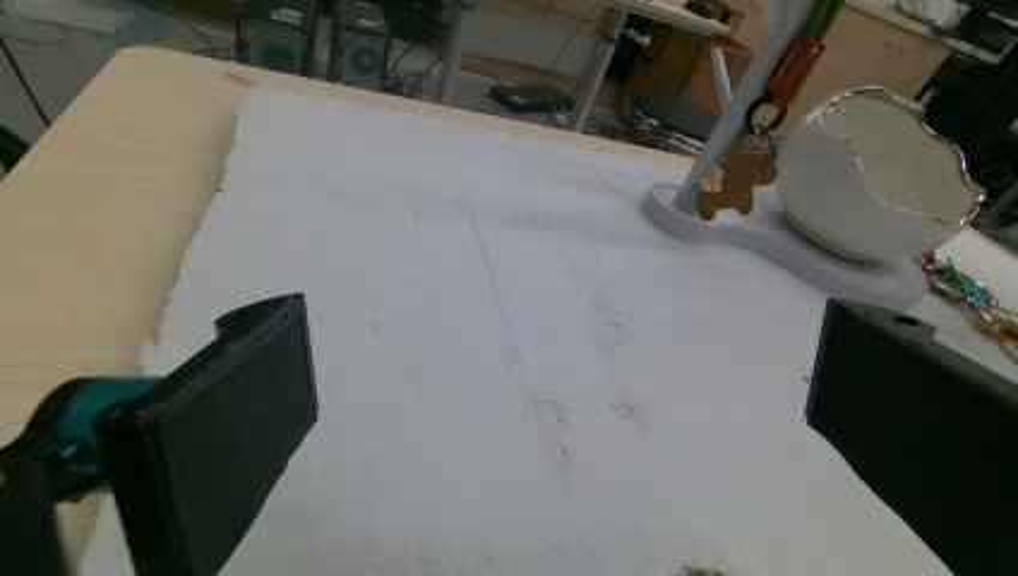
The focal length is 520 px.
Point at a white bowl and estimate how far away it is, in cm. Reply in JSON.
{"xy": [870, 193], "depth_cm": 34.3}
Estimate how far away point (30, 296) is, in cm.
20.3
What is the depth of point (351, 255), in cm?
24.9
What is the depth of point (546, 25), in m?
1.873
